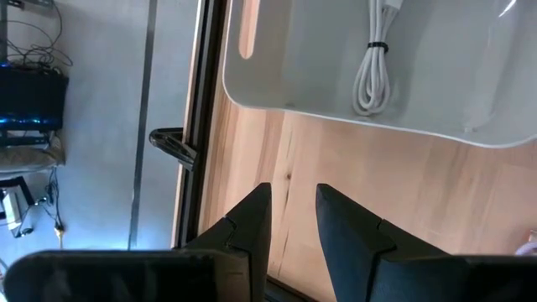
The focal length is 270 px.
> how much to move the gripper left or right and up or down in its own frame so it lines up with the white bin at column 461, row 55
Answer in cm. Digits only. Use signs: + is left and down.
[-13.0, -5.5]
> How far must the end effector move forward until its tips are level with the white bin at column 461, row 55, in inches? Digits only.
4.5
